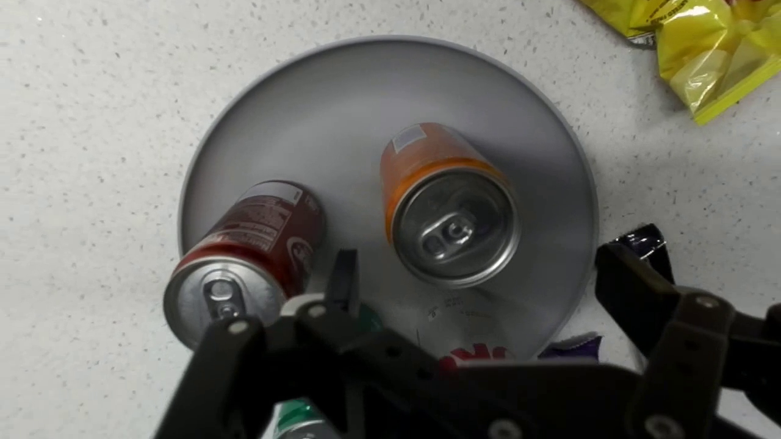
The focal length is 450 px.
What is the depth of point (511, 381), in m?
0.093
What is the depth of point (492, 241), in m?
0.182
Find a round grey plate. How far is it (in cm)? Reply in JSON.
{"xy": [305, 130], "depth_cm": 26.3}
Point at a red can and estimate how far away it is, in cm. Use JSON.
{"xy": [245, 269], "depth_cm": 18.3}
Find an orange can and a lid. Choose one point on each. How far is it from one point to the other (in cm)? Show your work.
Orange can: pixel (448, 199), depth ≈ 17.6 cm
Lid: pixel (456, 223), depth ≈ 18.0 cm
Offset across the image ≈ 1.0 cm
Depth offset = 18.0 - 17.6 = 0.4 cm
Total distance = sqrt(offset across the image^2 + depth offset^2) = sqrt(1.0^2 + 0.4^2) = 1.1 cm
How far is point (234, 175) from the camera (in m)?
0.270
